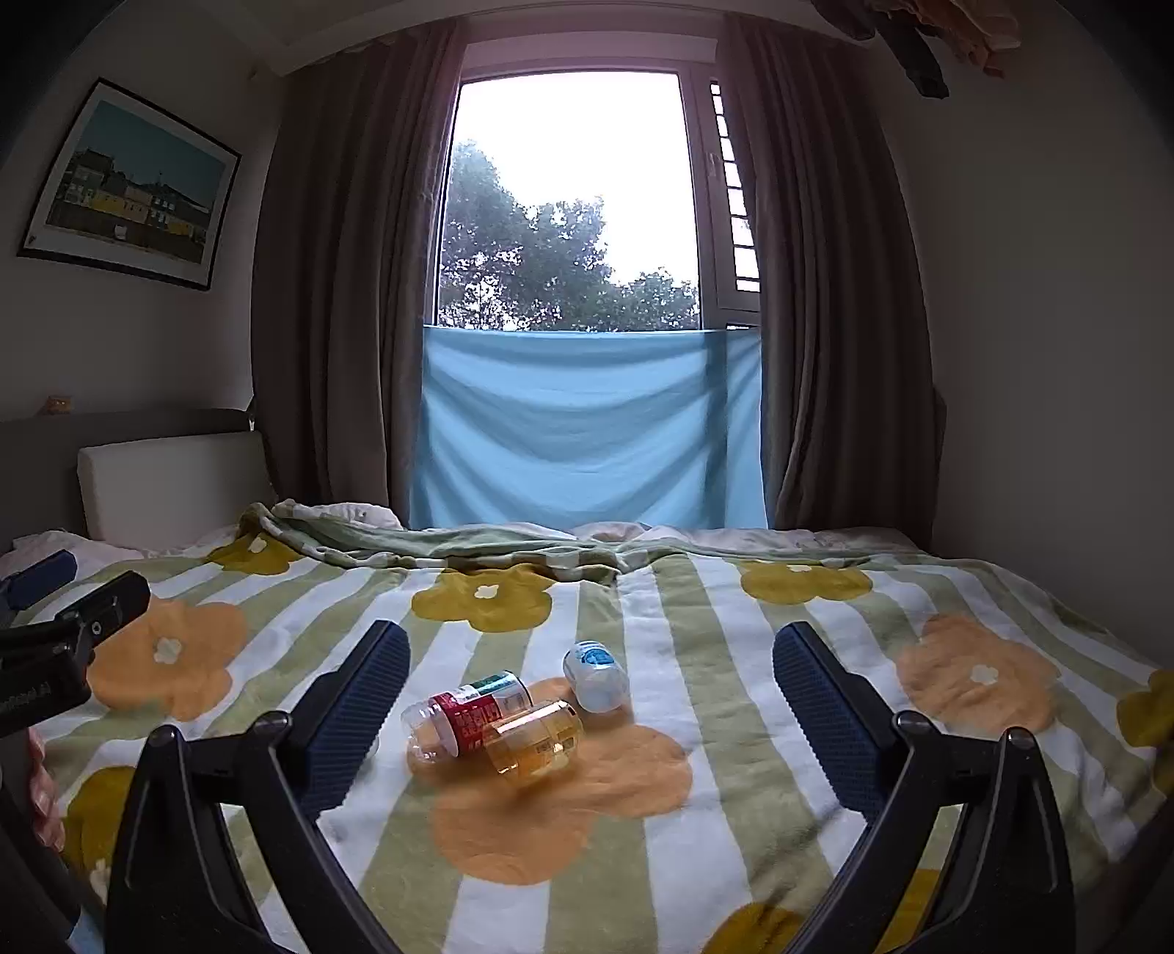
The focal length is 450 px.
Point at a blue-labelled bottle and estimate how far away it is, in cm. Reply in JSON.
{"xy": [596, 674], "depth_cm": 44.2}
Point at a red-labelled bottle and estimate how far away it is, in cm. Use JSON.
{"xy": [465, 716], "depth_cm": 36.3}
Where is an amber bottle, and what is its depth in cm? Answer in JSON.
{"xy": [535, 738], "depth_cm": 34.6}
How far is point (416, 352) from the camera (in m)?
1.133
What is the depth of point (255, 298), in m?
1.003
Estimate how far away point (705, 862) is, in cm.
23.5
